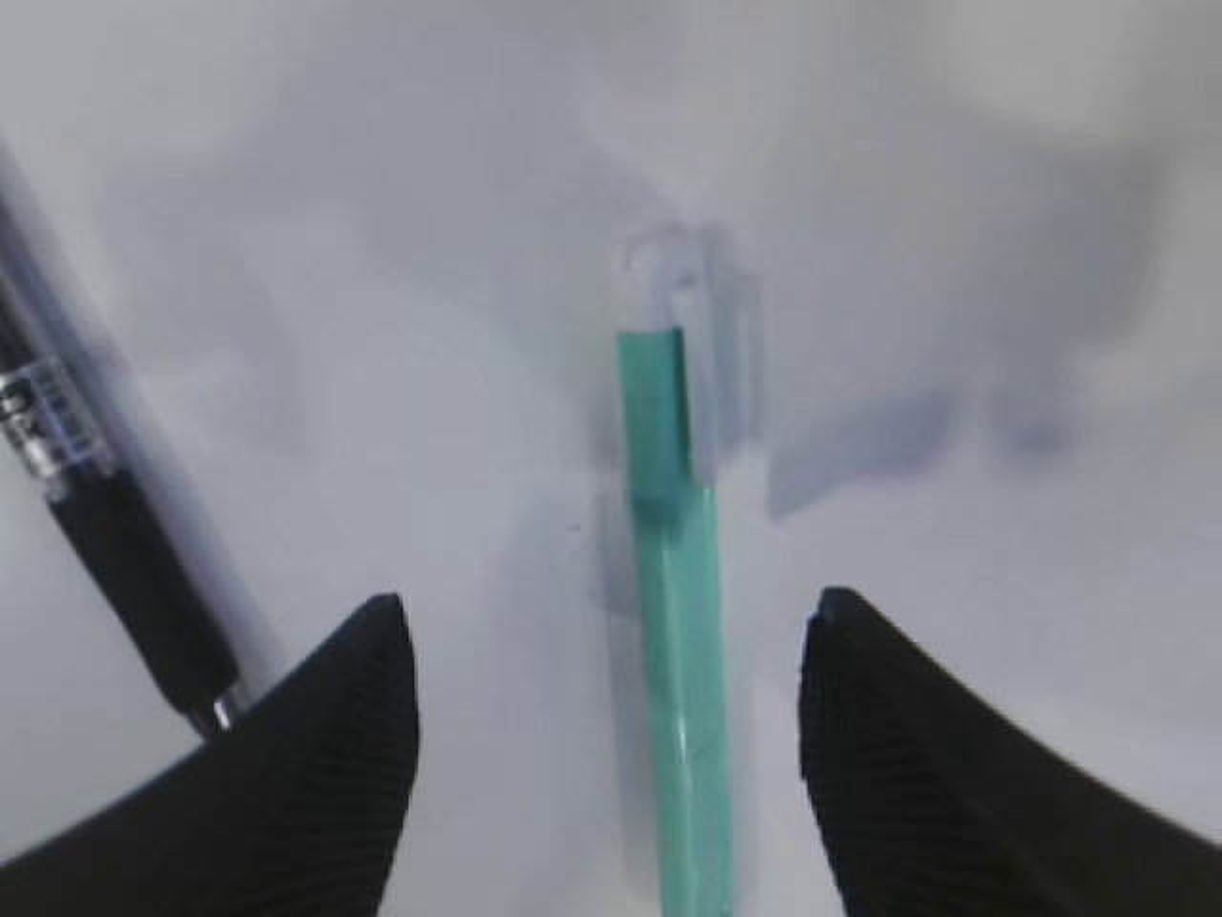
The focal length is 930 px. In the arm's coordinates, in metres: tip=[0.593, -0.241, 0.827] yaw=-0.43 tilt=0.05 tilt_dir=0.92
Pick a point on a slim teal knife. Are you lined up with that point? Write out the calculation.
Slim teal knife: pixel (678, 575)
Spot straight below the gripper: (600, 505)
Gap right in the picture ≈ 0.012 m
Gap up in the picture ≈ -0.007 m
Picture right, in the arm's axes = (cos(yaw), sin(yaw)) = (cos(-0.43), sin(-0.43)) = (0.909, -0.417)
Picture up, in the arm's axes = (-sin(yaw), cos(yaw)) = (0.417, 0.909)
Move = gap right × picture right + gap up × picture up = 0.012 × (0.909, -0.417) + (-0.007) × (0.417, 0.909) = (0.008, -0.011) m
New position = tip + move = (0.593, -0.241) + (0.008, -0.011) = (0.601, -0.252) m
Length of the move = √(0.008² + (-0.011)²) = 0.014 m
Lined up (within 0.02 m)? 0.014 < 0.02, so yes
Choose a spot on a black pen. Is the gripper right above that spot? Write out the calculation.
Black pen: pixel (105, 554)
Spot straight below the gripper: (600, 505)
Gap right in the picture ≈ -0.074 m
Gap up in the picture ≈ -0.003 m
Picture right, in the arm's axes = (cos(yaw), sin(yaw)) = (cos(-0.43), sin(-0.43)) = (0.909, -0.417)
Picture up, in the arm's axes = (-sin(yaw), cos(yaw)) = (0.417, 0.909)
Move = gap right × picture right + gap up × picture up = -0.074 × (0.909, -0.417) + (-0.003) × (0.417, 0.909) = (-0.069, 0.028) m
New position = tip + move = (0.593, -0.241) + (-0.069, 0.028) = (0.524, -0.213) m
Length of the move = √((-0.069)² + 0.028²) = 0.074 m
Lined up (within 0.02 m)? 0.074 ≥ 0.02, so no
